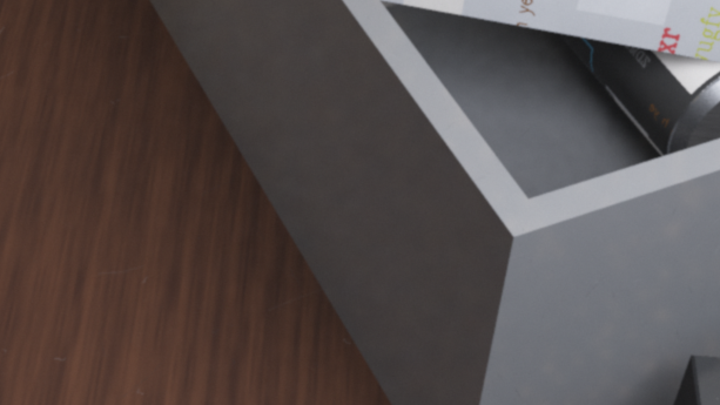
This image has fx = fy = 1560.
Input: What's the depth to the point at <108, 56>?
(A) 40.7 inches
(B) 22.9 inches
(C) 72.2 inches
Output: (B) 22.9 inches
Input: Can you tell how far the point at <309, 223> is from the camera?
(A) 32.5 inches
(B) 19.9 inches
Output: (B) 19.9 inches
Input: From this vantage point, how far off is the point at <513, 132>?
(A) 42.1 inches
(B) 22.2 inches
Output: (B) 22.2 inches
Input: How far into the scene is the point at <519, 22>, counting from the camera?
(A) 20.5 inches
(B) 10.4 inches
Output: (A) 20.5 inches
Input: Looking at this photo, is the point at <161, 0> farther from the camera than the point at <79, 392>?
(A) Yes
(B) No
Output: (A) Yes
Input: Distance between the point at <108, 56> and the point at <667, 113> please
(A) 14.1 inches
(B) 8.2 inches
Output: (B) 8.2 inches
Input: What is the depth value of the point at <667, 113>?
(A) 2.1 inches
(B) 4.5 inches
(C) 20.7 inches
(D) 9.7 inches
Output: (C) 20.7 inches
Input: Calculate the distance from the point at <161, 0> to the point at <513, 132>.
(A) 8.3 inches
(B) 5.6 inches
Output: (B) 5.6 inches
